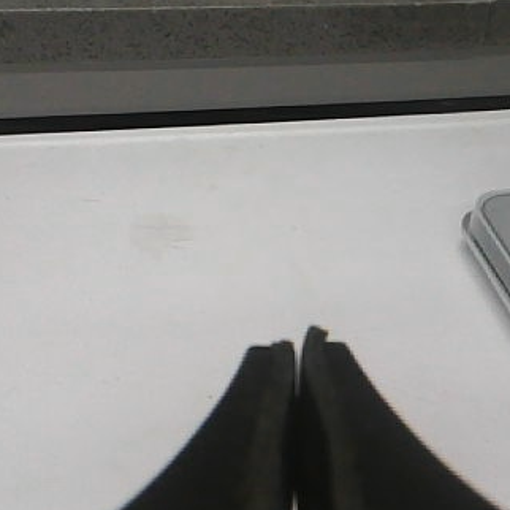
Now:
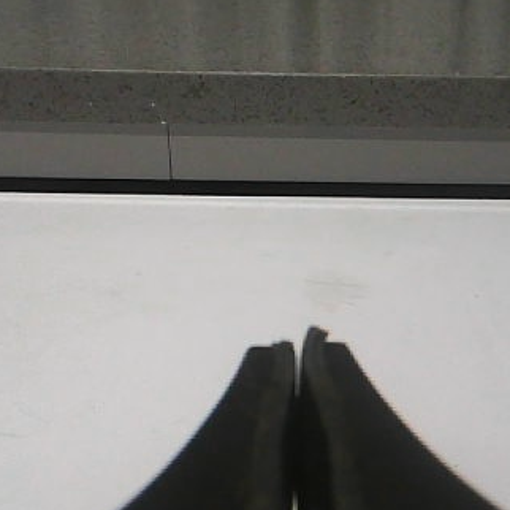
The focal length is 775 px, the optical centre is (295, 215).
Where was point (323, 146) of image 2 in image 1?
[142, 78]
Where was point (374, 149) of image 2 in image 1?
[194, 78]
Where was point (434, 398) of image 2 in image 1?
[252, 338]
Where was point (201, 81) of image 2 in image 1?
[3, 20]
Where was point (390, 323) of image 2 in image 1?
[213, 265]
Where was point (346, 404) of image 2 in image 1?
on the gripper
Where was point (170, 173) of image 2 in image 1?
out of view
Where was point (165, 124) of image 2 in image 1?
out of view
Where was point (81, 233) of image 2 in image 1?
out of view
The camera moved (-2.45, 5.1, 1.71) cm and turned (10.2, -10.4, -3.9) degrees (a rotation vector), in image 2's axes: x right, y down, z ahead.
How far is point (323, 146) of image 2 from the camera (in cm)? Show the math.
Match in image 1: (142, 78)
Lens distortion: small
Corrected for the turn = (142, 78) rotated by (-10.2, 10.4, 3.9) degrees = (291, 214)
Shift in y = 214 − 146 = 68 px
Pixels from centre = 214 − 215 = -1 px
Depth = (focal length × move down − pixels from centre × move ahead) ÷ shift = (775 × 5.1 − (-1) × 1.71) ÷ 68 = (3952.5 − (-1.71)) ÷ 68 = 3954.21 ÷ 68 = 58.2 cm
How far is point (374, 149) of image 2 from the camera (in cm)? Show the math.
Match in image 1: (194, 78)
Lens distortion: small
Corrected for the turn = (194, 78) rotated by (-10.2, 10.4, 3.9) degrees = (341, 216)
Shift in y = 216 − 149 = 67 px
Pixels from centre = 216 − 215 = 1 px
Depth = (focal length × move down − pixels from centre × move ahead) ÷ shift = (775 × 5.1 − 1 × 1.71) ÷ 67 = (3952.5 − 1.71) ÷ 67 = 3950.79 ÷ 67 = 59.0 cm
